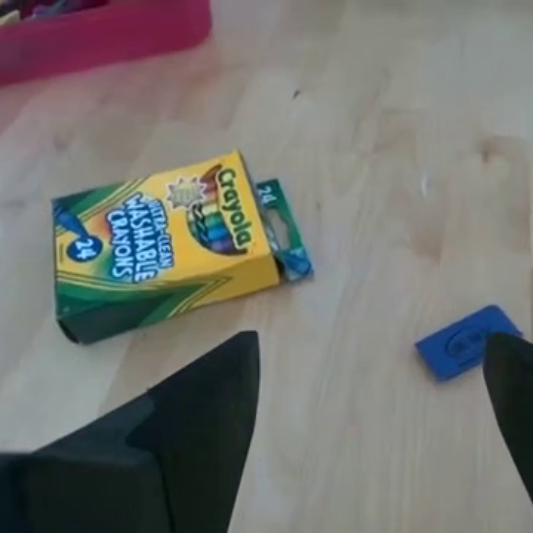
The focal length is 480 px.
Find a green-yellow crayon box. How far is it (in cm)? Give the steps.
Position in the image: (172, 245)
Edge pixels: (56, 276), (284, 204)
Apparent size = √((284 − 56)² + (276 − 204)²) = 239 px
Physical size ≈ 11.8 cm
Depth = focal length × physical size ÷ apparent size = 480 × 11.8 ÷ 239 = 23.7 cm
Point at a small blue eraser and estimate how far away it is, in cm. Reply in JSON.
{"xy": [468, 341], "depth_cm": 22.1}
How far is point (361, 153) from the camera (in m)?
0.29
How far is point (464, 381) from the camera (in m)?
0.22
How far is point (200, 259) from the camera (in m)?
0.22
